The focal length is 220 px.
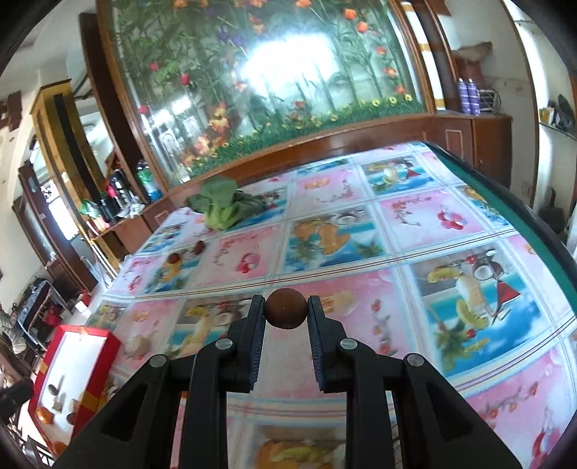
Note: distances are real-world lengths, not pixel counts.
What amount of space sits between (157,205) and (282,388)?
155.3cm

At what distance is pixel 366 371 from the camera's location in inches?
2.47

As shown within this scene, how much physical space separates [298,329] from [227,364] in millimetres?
135

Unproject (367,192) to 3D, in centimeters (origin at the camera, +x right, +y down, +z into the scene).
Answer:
(14.3, -9.1, 36.7)

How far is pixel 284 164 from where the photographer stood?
1.189 meters

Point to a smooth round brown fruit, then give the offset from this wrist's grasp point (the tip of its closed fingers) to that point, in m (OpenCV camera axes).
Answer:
[287, 313], offset (0.000, -0.002, -0.021)

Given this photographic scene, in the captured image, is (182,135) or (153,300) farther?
(182,135)

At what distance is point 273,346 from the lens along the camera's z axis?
19.1cm

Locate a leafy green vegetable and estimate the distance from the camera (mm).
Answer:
(220,209), 417 mm

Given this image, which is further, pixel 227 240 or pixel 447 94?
pixel 447 94

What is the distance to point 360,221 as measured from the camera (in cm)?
30.4

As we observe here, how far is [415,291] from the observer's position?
0.181 meters

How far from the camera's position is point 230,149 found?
1.244 meters

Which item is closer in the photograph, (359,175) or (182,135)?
(359,175)

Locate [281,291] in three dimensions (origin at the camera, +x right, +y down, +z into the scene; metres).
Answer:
(-0.002, 0.025, 0.118)

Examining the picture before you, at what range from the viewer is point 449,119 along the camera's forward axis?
2.771ft

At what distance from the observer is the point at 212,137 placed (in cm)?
119.6

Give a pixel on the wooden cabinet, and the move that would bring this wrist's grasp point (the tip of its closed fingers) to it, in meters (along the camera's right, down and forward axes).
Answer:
[361,144], offset (0.410, -0.578, 0.952)

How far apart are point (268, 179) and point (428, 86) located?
117.2 cm

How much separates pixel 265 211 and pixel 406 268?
11.87 inches
